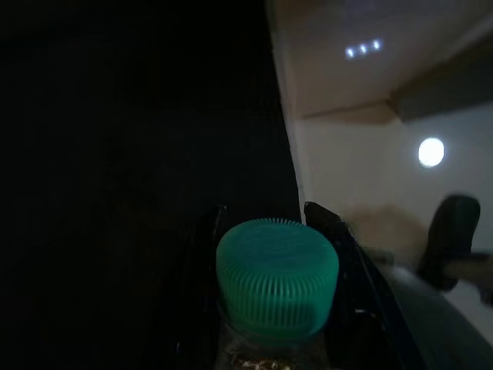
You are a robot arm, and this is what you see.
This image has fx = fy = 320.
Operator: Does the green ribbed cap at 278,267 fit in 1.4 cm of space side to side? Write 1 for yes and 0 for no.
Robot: 0
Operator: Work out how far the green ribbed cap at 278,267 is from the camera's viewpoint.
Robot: 2.6 in
